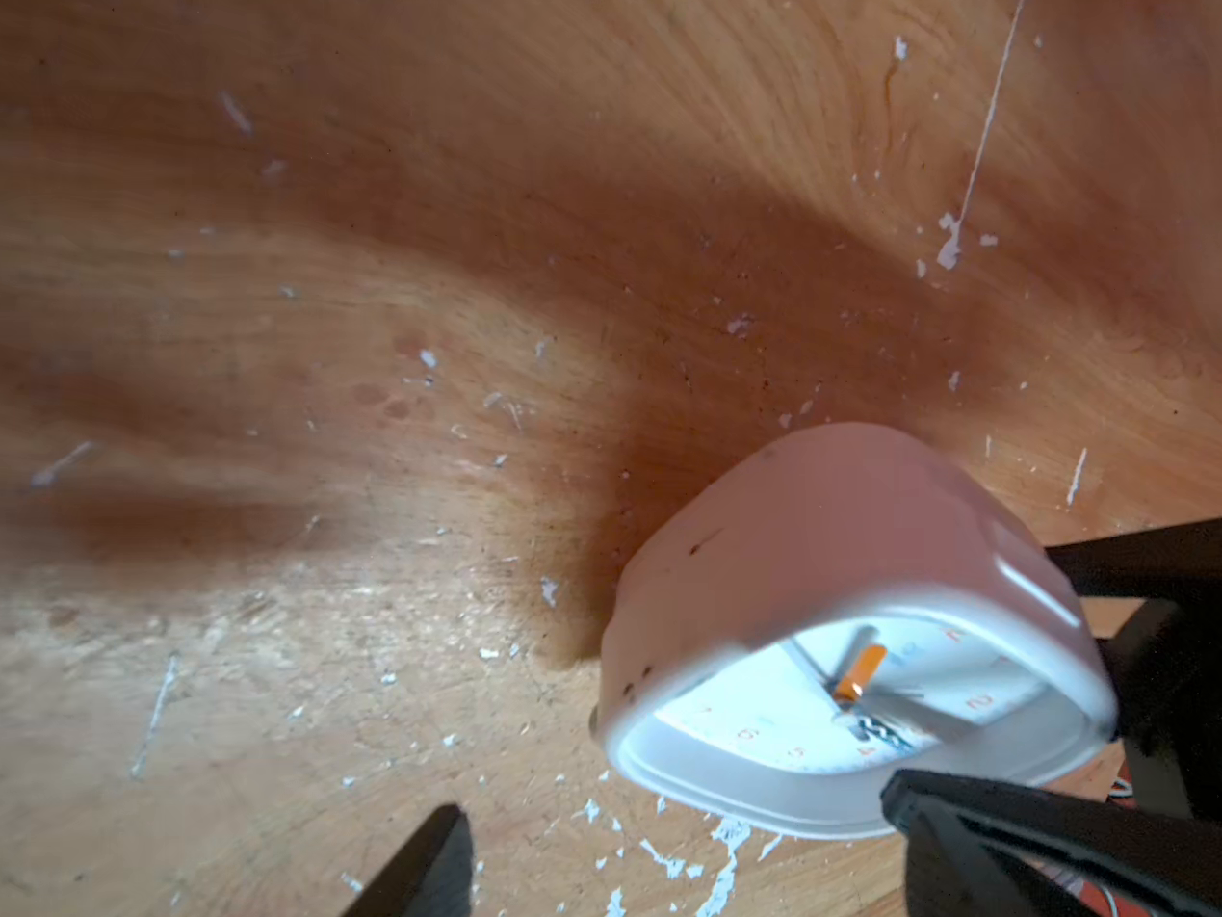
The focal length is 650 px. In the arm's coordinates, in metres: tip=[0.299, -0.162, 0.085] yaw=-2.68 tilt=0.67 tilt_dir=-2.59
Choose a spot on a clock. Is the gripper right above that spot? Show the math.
Clock: pixel (784, 615)
Where the gripper would land: (505, 617)
Offset right in the image ≈ 0.032 m
Offset up in the image ≈ 0.015 m
Image right, in the arm's axes = (cos(yaw), sin(yaw)) = (cos(-2.68), sin(-2.68)) = (-0.895, -0.445)
Image up, in the arm's axes = (-sin(yaw), cos(yaw)) = (0.445, -0.895)
Move = offset right × image right + offset up × image up = 0.032 × (-0.895, -0.445) + 0.015 × (0.445, -0.895) = (-0.022, -0.028) m
Goal = tip + move = (0.299, -0.162) + (-0.022, -0.028) = (0.277, -0.190) m
Distance to move = √((-0.022)² + (-0.028)²) = 0.036 m
Lined up (within 0.02 m)? 0.036 ≥ 0.02, so no
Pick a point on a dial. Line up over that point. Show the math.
Dial: pixel (861, 692)
Where the gripper would land: (505, 617)
Offset right in the image ≈ 0.079 m
Offset up in the image ≈ -0.035 m
Image right, in the arm's axes = (cos(yaw), sin(yaw)) = (cos(-2.68), sin(-2.68)) = (-0.895, -0.445)
Image up, in the arm's axes = (-sin(yaw), cos(yaw)) = (0.445, -0.895)
Move = offset right × image right + offset up × image up = 0.079 × (-0.895, -0.445) + (-0.035) × (0.445, -0.895) = (-0.086, -0.004) m
Goal = tip + move = (0.299, -0.162) + (-0.086, -0.004) = (0.213, -0.166) m
Distance to move = √((-0.086)² + (-0.004)²) = 0.086 m
Lined up before moving (within 0.02 m)? 0.086 ≥ 0.02, so no
